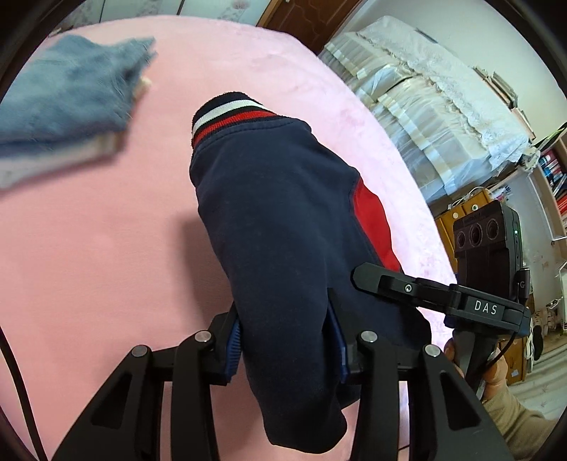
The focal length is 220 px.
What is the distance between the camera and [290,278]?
0.099 meters

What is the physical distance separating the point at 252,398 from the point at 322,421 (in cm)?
15.2

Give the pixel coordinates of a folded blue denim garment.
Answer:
(68, 95)

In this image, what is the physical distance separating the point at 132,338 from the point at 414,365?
0.757 ft

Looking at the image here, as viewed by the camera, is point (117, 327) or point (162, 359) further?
point (117, 327)

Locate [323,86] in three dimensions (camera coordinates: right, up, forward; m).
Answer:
(0.142, 0.542, 0.617)

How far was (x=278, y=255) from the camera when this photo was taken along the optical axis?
0.339ft

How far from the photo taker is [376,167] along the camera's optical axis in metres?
0.499

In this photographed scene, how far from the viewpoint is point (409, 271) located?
1.309 feet

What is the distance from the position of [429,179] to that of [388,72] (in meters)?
0.751

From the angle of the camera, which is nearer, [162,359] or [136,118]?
[162,359]

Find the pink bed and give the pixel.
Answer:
(88,229)

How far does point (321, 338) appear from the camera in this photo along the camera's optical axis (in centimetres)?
8.8

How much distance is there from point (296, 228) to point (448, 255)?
3.990 ft

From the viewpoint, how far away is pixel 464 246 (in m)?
0.165

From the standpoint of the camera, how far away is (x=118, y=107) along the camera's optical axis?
172 millimetres

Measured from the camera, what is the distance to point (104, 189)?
0.669 feet

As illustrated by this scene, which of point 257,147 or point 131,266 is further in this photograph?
point 131,266

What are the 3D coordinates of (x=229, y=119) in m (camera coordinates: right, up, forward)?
(-0.035, 0.082, 0.127)
